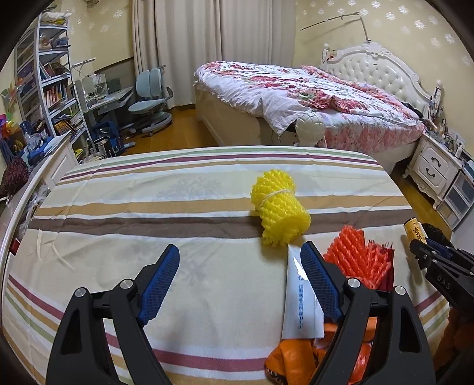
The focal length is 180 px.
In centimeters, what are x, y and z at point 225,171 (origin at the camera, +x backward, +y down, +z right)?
(-26.8, -4.2, -2.1)

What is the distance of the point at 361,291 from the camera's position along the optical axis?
0.201ft

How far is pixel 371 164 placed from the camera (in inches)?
11.68

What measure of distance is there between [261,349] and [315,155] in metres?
0.30

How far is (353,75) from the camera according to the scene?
161.9 cm

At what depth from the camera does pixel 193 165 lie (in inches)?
11.06

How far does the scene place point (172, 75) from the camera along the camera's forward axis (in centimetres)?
193.9

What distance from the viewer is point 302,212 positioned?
161mm

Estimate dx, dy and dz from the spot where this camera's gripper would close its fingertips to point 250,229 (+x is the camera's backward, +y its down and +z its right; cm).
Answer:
(-6.3, -0.2, 1.2)

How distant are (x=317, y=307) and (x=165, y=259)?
0.366ft

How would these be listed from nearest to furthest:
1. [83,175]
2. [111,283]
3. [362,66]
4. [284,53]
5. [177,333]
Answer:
1. [177,333]
2. [111,283]
3. [83,175]
4. [362,66]
5. [284,53]

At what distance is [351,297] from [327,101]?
66.5cm

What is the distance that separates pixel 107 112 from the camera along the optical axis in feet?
5.46

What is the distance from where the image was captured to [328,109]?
0.56 m

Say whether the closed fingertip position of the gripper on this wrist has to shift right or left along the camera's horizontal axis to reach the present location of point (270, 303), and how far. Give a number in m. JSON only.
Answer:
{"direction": "right", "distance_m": 0.027}

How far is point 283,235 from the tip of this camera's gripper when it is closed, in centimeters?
5.4

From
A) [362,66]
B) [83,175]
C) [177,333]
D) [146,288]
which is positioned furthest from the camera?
[362,66]

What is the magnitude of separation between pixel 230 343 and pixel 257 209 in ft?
0.44

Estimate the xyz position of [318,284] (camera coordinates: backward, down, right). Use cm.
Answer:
(-8.2, 4.5, 4.1)

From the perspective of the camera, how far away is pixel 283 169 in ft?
0.89

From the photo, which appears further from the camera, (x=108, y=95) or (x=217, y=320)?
(x=108, y=95)

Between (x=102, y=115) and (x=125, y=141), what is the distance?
464 millimetres

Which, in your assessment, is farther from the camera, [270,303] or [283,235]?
[283,235]

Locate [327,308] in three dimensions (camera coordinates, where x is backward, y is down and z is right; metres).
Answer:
(-0.067, 0.051, 0.041)

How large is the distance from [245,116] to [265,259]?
0.81m

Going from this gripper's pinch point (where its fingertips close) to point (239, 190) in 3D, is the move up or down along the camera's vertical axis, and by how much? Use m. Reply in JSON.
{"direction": "up", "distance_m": 0.046}

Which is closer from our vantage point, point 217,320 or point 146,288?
point 146,288
